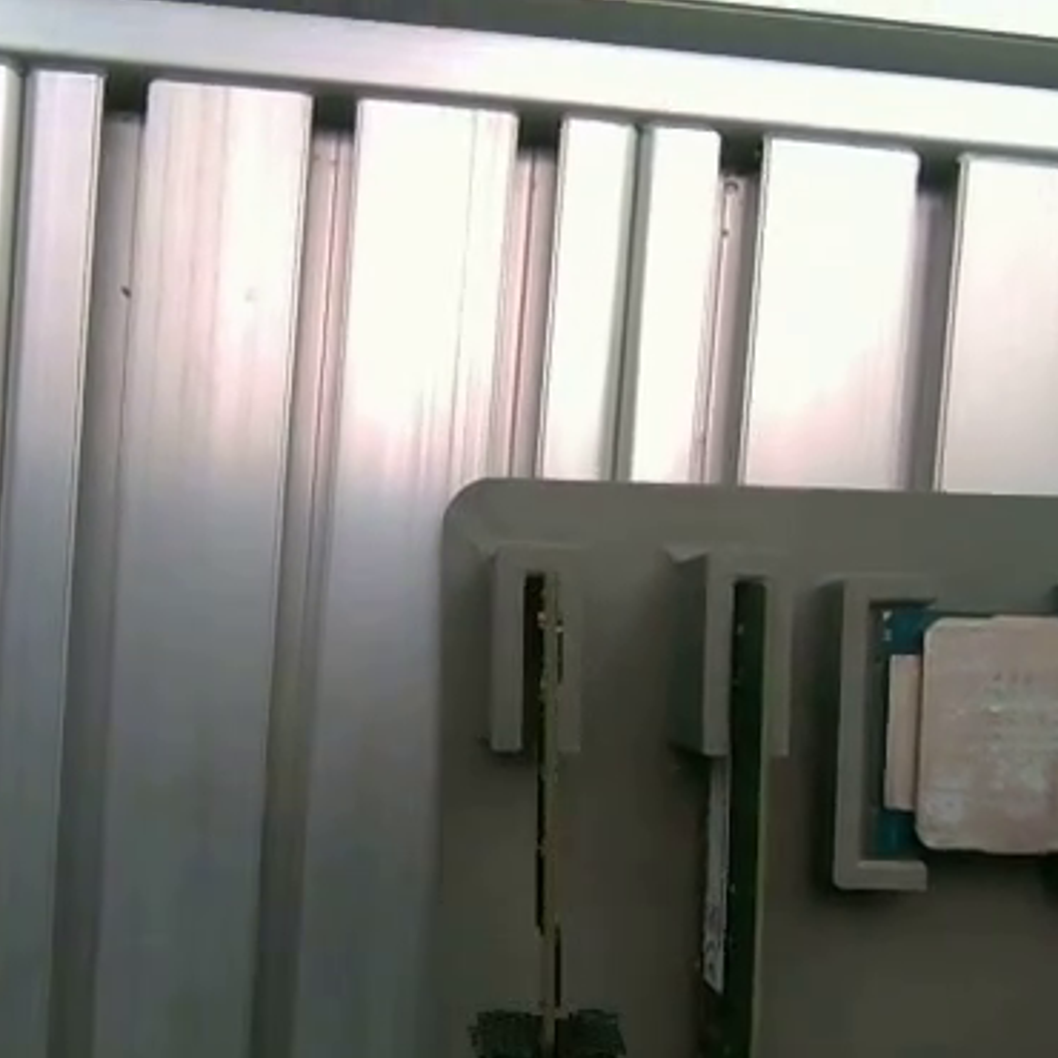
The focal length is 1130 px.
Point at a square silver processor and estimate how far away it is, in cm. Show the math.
Position in the image: (1019, 707)
Endpoints: (1013, 619), (1013, 853)
Apparent size = 853 - 619 = 234 px
Actual size ≈ 4.3 cm
Depth = focal length * actual size / apparent size = 1130 * 4.3 / 234 = 20.8 cm
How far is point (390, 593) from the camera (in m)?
0.22
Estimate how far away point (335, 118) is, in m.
0.22
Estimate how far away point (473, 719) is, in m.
0.22
